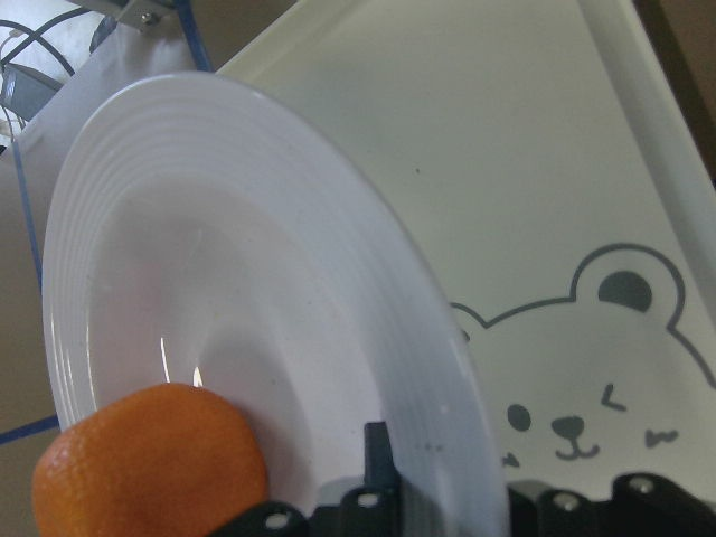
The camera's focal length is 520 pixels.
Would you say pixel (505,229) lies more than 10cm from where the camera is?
yes
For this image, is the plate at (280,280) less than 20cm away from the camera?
yes
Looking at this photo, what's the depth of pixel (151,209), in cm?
16.3cm
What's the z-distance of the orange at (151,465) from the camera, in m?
0.155m
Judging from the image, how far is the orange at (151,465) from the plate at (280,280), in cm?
6.8cm
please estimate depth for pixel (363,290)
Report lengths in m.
0.114m
